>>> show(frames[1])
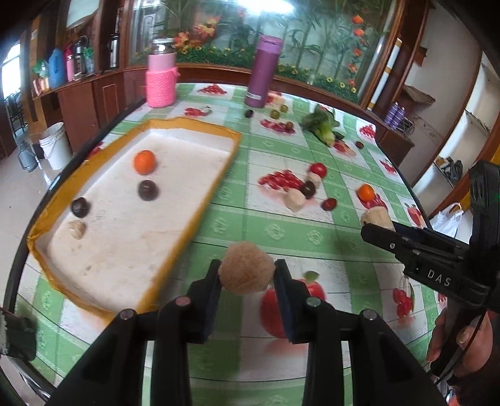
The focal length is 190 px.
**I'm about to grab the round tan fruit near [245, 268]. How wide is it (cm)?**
2.8

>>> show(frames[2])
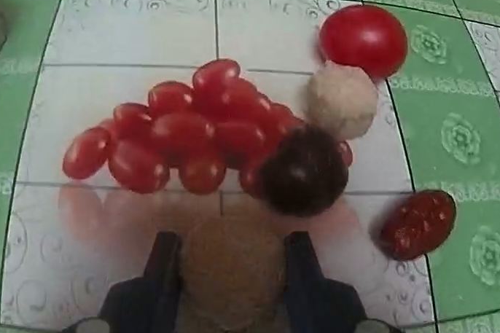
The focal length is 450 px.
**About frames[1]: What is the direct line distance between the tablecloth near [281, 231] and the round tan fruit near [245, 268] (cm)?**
14.5

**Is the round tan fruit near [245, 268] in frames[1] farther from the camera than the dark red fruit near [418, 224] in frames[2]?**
No.

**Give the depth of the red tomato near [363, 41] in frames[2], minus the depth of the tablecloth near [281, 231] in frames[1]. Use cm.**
-8.7

